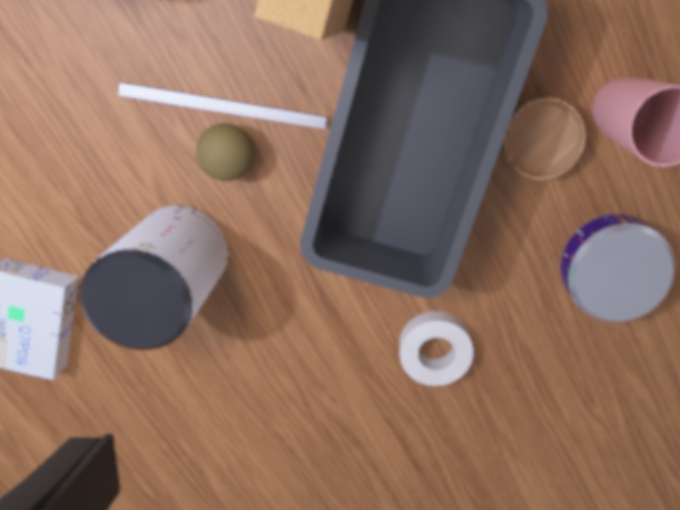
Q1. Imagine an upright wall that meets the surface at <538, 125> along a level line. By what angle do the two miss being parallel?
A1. 90°

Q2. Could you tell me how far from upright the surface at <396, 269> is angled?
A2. 1°

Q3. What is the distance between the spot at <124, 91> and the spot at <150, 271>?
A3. 15 cm

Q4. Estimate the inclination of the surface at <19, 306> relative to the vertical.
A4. 90°

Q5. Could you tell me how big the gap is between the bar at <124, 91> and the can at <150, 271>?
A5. 8 cm

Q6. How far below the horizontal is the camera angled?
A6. 69°

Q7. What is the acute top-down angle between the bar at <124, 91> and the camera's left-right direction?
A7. 8°

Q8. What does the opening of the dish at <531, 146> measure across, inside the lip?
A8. 6 cm

